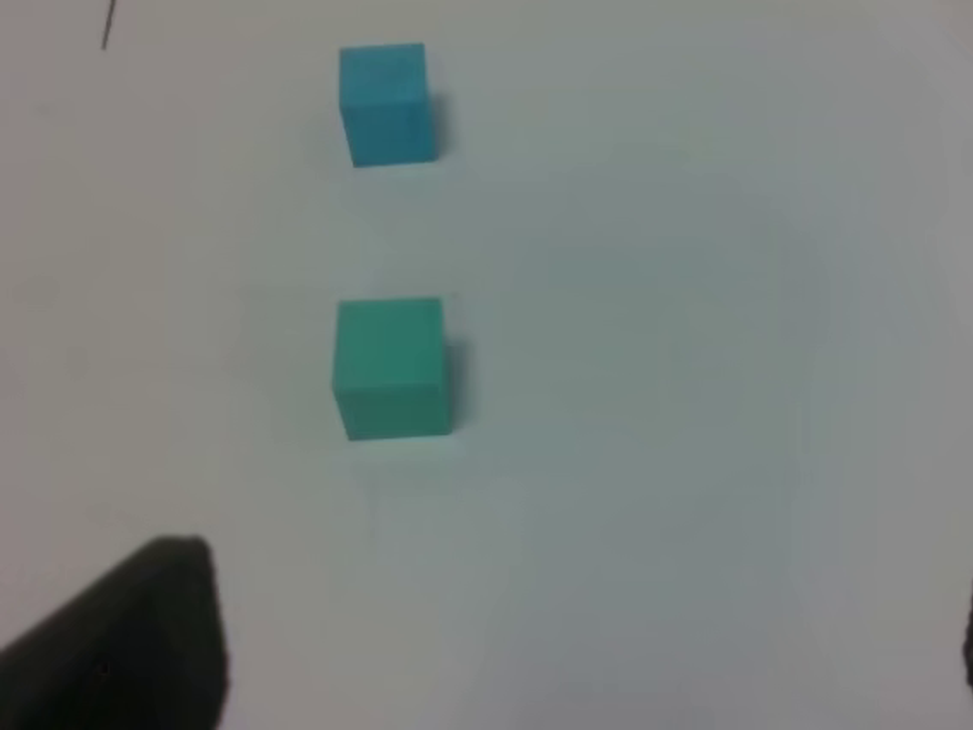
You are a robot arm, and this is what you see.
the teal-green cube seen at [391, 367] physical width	42 mm
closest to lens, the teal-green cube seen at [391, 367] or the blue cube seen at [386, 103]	The teal-green cube
